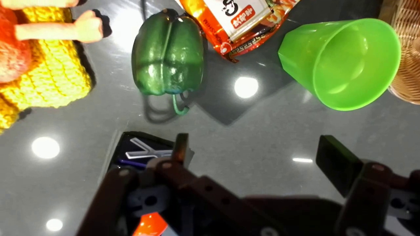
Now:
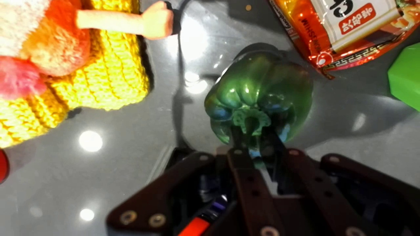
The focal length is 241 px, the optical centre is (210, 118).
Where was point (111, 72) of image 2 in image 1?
[54, 74]
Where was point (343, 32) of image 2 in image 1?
[235, 27]
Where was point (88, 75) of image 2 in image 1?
[33, 79]
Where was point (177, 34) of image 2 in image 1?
[109, 36]
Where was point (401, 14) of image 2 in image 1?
[272, 11]
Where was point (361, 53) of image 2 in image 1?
[251, 42]
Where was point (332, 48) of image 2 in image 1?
[230, 39]
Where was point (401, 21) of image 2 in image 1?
[272, 16]
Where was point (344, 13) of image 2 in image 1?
[232, 13]
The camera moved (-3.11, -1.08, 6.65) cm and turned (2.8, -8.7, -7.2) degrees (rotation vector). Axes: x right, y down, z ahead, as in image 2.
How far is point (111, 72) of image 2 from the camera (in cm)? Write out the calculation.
Match in image 1: (54, 74)
Lens distortion: small
Corrected for the turn = (54, 74) rotated by (-2.8, 8.7, 7.2) degrees = (108, 74)
Parallax in x = 108 − 111 = -3 px, too small to triangulate
Estimated depth ≈ 24.2 cm
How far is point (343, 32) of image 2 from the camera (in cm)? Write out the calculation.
Match in image 1: (235, 27)
Lens distortion: small
Corrected for the turn = (235, 27) rotated by (-2.8, 8.7, 7.2) degrees = (283, 44)
Parallax in x = 283 − 343 = -60 px
Pixels from centre = 283 − 210 = 73 px
Depth = (focal length × move right − pixels from centre × move ahead) ÷ parallax = (241 × (-3.11) − 73 × 6.65) ÷ (-60) = (-749.51 − 485.45) ÷ (-60) = -1234.96 ÷ (-60) = 20.6 cm
